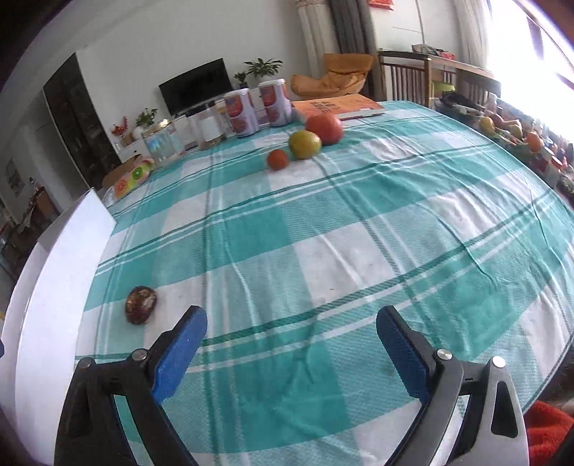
Input: Tell which is farther away: pixel (x=273, y=264) or pixel (x=204, y=99). Tell me briefly.
Output: Depth comparison of pixel (x=273, y=264) and pixel (x=204, y=99): the farther is pixel (x=204, y=99).
Input: Give the pixel coordinates of a small red fruit.
Output: (x=278, y=160)
